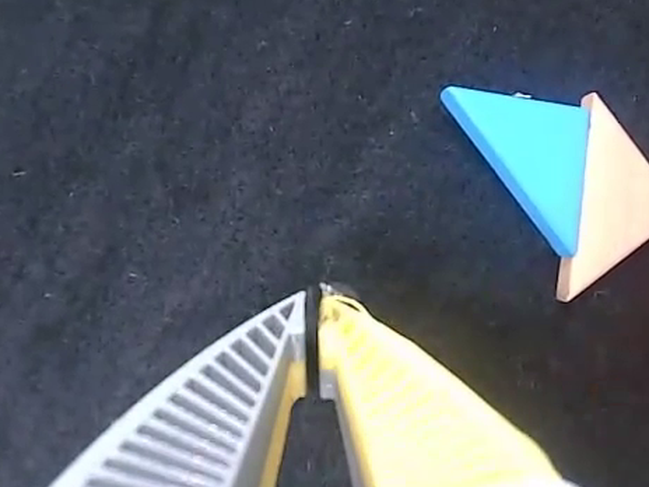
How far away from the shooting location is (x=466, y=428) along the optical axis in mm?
92

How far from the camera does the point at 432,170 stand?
0.153 metres

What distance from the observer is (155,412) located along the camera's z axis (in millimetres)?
95

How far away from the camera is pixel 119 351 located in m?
0.150

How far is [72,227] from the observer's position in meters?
0.150

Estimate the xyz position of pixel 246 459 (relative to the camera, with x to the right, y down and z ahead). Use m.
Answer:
(-0.011, 0.030, 0.090)

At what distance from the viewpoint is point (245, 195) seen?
15.3 cm

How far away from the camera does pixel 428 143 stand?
154 millimetres

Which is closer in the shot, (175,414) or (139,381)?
(175,414)

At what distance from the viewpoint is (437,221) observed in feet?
0.502

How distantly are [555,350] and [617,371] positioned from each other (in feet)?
0.052

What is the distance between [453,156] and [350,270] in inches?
1.48

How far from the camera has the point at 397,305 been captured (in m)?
0.152

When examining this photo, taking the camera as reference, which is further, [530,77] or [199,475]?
[530,77]

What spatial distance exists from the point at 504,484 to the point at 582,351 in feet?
0.273

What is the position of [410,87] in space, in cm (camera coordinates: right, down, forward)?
(2.1, -3.8, 15.4)

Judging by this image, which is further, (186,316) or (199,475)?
(186,316)

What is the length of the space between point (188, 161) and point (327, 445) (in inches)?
2.93

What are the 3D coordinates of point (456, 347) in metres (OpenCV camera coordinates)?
(0.032, 0.025, 0.152)

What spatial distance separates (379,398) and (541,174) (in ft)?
0.239
